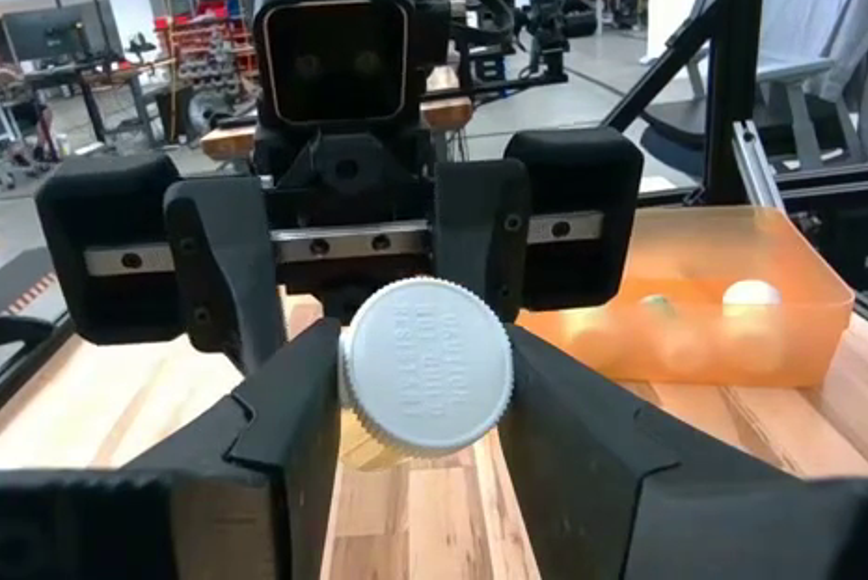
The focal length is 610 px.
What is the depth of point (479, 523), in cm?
34.5
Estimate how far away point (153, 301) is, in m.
0.205
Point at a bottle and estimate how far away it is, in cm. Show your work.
Location: (425, 344)
Endpoints: (423, 278), (428, 455)
Size in pixels = sqrt((428 - 423)^2 + (455 - 278)^2) = 177 px
Real size: about 2.7 cm
Depth = focal length * real size / size in pixels = 610 * 2.7 / 177 = 9.3 cm
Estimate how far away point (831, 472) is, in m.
0.338
